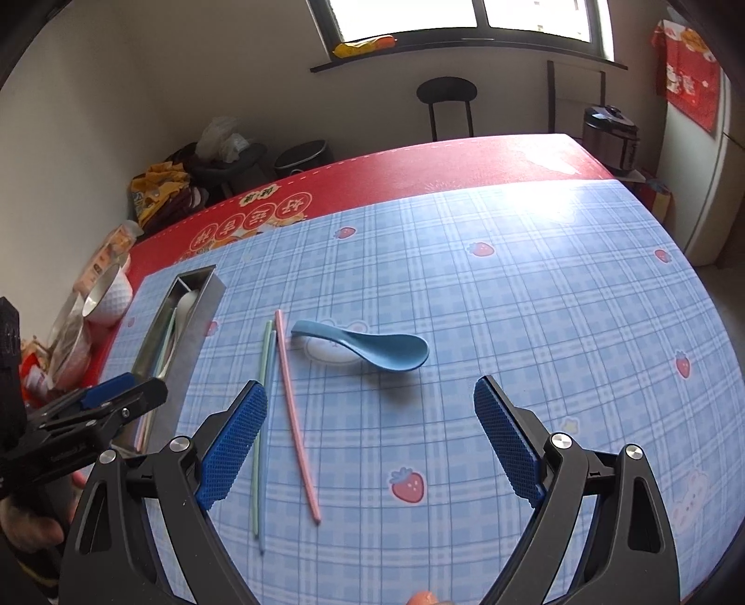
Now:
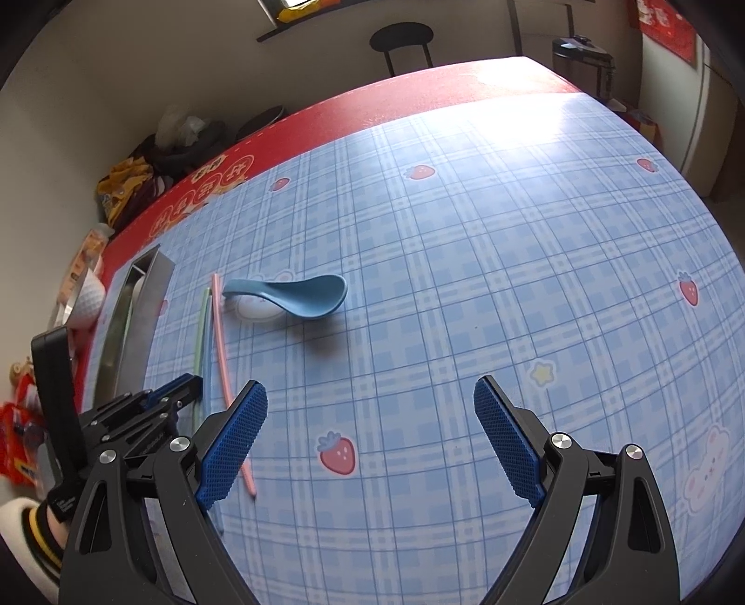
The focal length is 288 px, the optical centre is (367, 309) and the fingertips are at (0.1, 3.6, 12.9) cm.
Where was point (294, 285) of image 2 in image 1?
[374, 338]
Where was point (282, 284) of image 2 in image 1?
[360, 334]
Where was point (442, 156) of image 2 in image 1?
[499, 236]
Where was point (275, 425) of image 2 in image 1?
[347, 459]
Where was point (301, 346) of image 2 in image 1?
[376, 392]
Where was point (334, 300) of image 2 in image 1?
[417, 359]
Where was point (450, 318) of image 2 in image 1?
[506, 381]
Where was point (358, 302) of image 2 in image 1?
[431, 360]
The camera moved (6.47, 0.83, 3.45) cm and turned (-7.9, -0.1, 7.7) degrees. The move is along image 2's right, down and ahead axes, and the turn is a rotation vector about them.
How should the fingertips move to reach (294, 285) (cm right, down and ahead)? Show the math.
Same point in image 1: (374, 338)
Lens distortion: small
With the camera's turn undone = (374, 338) rotated by (7.9, 0.1, -7.7) degrees = (376, 297)
Parallax in x = 376 - 294 = 82 px
Pixels from centre = 376 - 367 = 9 px
Depth = (focal length * move right - pixels from centre * move ahead) / parallax = (288 * 6.47 - 9 * 3.45) / 82 = (1863.36 - 31.05) / 82 = 1832.31 / 82 = 22.3 cm
Right of the camera ~ -5.8 cm
Down from the camera ~ -1.9 cm
From the fingertips = (right, down, depth) - fingertips = (-5.8, -1.9, 22.3) - (0.1, 3.6, 12.9) = (-5.9, -5.5, 9.4) cm
Is that point where the fingertips would close? no
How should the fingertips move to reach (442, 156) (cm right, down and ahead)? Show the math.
Same point in image 1: (499, 236)
Lens distortion: too large to triangulate
Estimated depth ~ 25.4 cm
Right of the camera ~ 7.6 cm
Down from the camera ~ -15.4 cm
From the fingertips = (right, down, depth) - fingertips = (7.6, -15.4, 25.4) - (0.1, 3.6, 12.9) = (7.5, -19.0, 12.5) cm
Is that point where the fingertips would close? no
